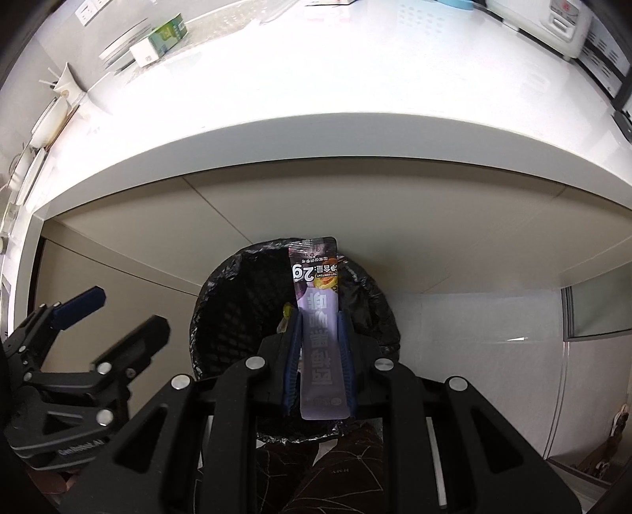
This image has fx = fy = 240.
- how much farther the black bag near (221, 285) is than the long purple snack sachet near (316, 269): 0.198 metres
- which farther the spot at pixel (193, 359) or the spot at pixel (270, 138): the spot at pixel (193, 359)
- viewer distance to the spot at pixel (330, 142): 0.135 metres
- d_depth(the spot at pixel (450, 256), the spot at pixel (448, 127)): 0.268 metres
